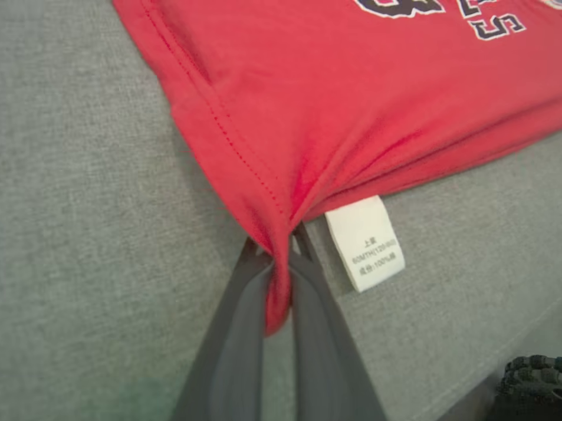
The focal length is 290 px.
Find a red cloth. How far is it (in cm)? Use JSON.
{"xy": [344, 101], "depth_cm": 13.1}
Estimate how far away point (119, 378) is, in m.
0.083
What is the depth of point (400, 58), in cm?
14.9
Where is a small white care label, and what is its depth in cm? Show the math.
Location: (368, 246)
Opposite edges: (351, 203), (381, 281)
Apparent size = sqrt((381 - 351)**2 + (281 - 203)**2) = 84 px
Real size ~ 3.2 cm
Distance from the camera = focal length * real size / apparent size = 290 * 3.2 / 84 = 11.0 cm
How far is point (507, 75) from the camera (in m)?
0.166
